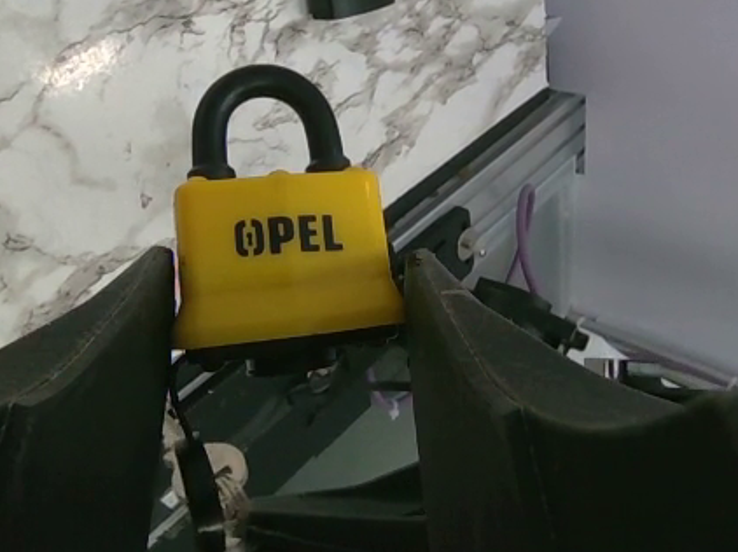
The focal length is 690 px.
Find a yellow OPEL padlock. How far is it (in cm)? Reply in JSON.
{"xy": [285, 273], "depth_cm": 13.5}
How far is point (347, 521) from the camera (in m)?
0.14
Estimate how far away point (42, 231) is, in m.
0.33
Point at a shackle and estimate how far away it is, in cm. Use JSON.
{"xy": [250, 81], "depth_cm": 15.4}
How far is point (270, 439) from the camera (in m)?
0.48
